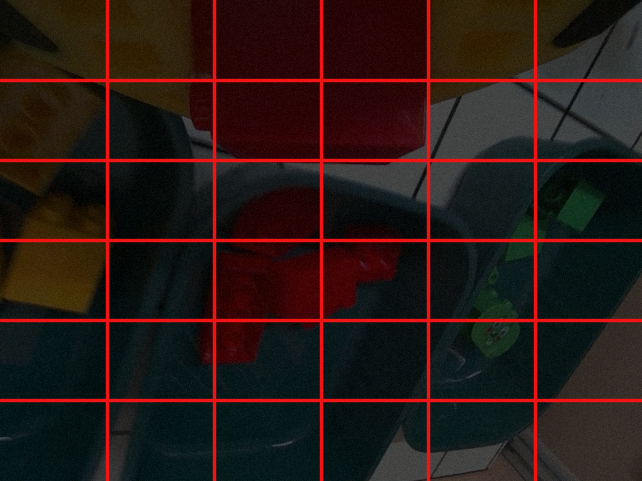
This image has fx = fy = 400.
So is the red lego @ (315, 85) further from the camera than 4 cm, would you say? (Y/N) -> Y.
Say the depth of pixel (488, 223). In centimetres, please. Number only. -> 23.6
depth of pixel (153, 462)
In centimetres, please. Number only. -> 25.6
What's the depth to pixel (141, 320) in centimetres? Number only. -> 15.8
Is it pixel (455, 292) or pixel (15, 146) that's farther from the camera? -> pixel (455, 292)
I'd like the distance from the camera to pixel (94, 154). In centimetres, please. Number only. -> 18.2
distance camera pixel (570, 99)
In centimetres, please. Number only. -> 28.6
